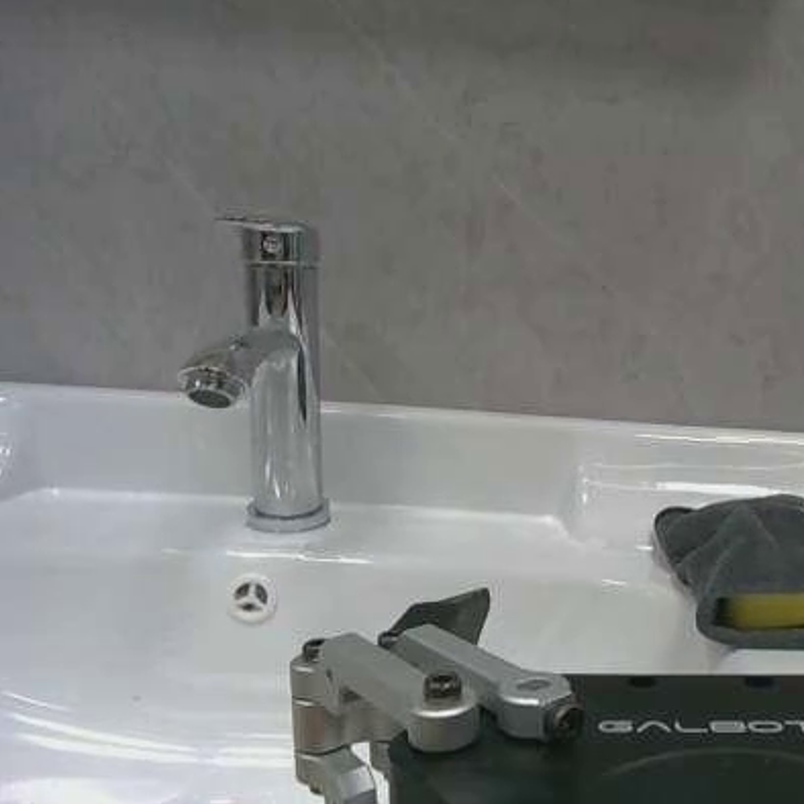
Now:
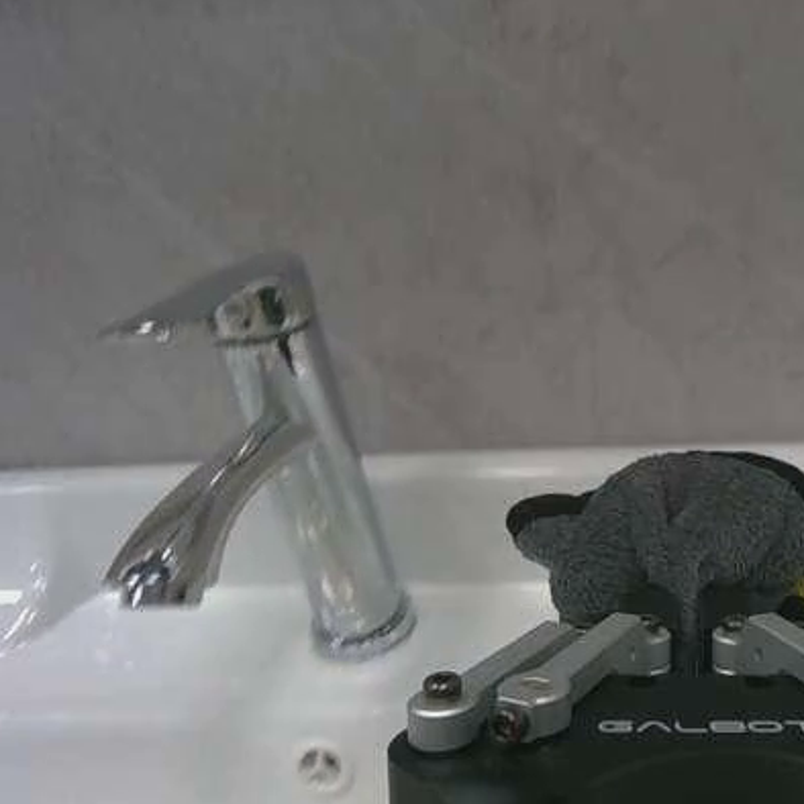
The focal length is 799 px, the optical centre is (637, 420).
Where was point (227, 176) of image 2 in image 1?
[249, 178]
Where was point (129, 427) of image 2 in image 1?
[105, 356]
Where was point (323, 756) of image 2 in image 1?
[255, 588]
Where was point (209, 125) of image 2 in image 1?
[245, 141]
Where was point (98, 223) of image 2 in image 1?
[135, 194]
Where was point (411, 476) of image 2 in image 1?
[341, 414]
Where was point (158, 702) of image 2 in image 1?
[115, 546]
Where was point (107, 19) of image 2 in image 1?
[190, 61]
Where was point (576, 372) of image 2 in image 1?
[478, 354]
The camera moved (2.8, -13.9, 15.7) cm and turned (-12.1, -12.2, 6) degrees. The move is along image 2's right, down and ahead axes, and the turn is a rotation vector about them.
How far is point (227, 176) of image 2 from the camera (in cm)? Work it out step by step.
In image 1: (249, 178)
Lens distortion: small
With the camera's turn undone = (249, 178) rotated by (12.1, 12.2, -6) degrees = (389, 42)
Shift in x = 389 - 227 = 162 px
Pixels from centre = 389 - 637 = -248 px
Depth = (focal length * move right - pixels from centre * move ahead) / shift = (799 * 2.8 - (-248) * 15.7) / 162 = (2237.2 - (-3893.6)) / 162 = 6130.8 / 162 = 37.8 cm
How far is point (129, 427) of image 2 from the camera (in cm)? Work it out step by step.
In image 1: (105, 356)
Lens distortion: small
With the camera's turn undone = (105, 356) rotated by (12.1, 12.2, -6) degrees = (300, 241)
Shift in y = 241 - 427 = -186 px
Pixels from centre = 241 - 420 = -179 px
Depth = (focal length * move down - pixels from centre * move ahead) / shift = (799 * (-13.9) - (-179) * 15.7) / (-186) = (-11106.1 - (-2810.3)) / (-186) = -8295.8 / (-186) = 44.6 cm
